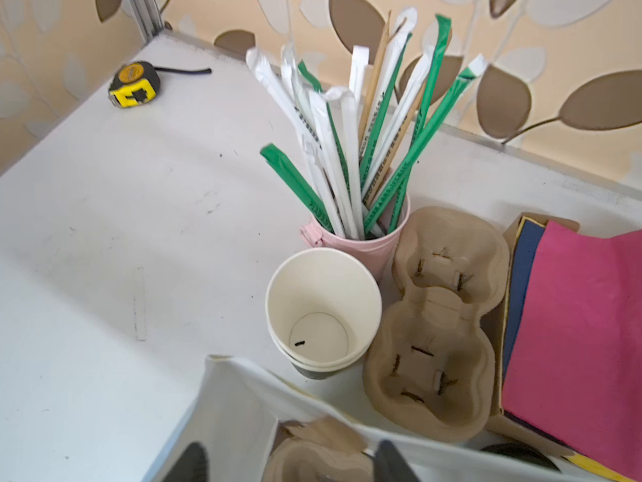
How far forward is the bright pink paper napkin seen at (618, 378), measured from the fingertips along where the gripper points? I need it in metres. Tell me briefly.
Around 0.157 meters to go.
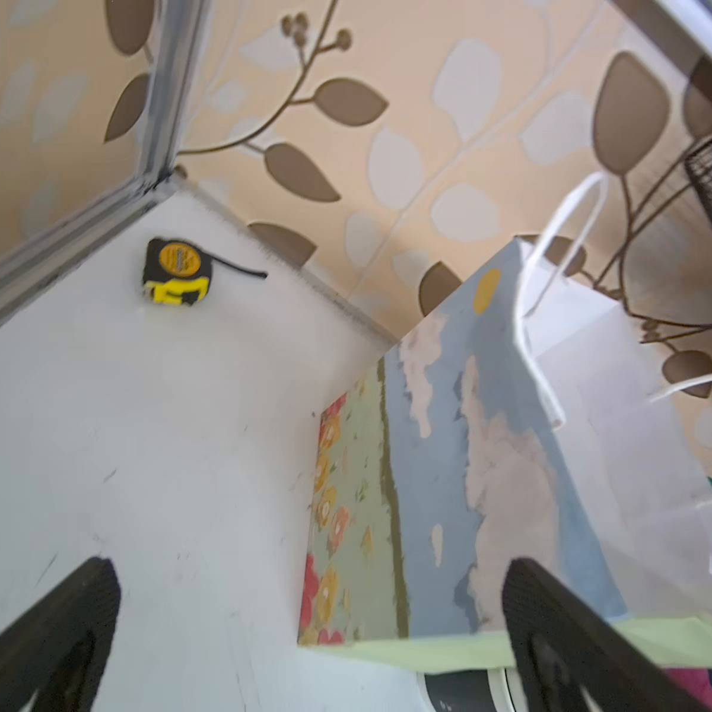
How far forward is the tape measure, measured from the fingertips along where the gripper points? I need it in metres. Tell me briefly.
Around 0.349 meters to go.
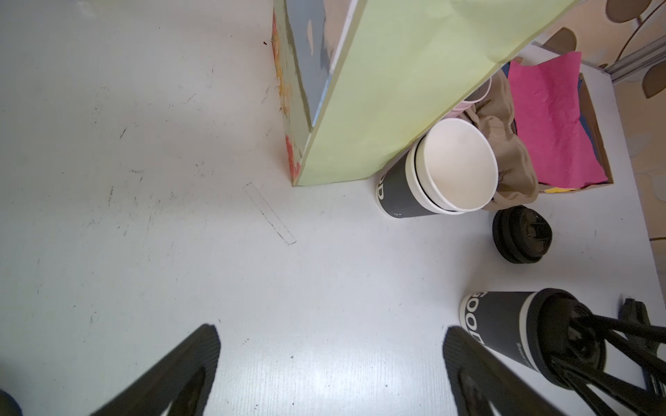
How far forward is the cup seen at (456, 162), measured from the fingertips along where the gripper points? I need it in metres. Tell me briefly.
Around 0.163 meters to go.
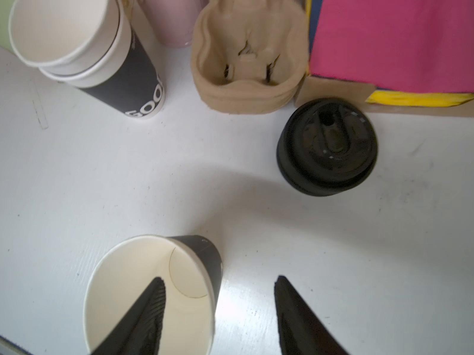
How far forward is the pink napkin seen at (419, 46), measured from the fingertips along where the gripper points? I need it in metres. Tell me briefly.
Around 0.145 meters to go.
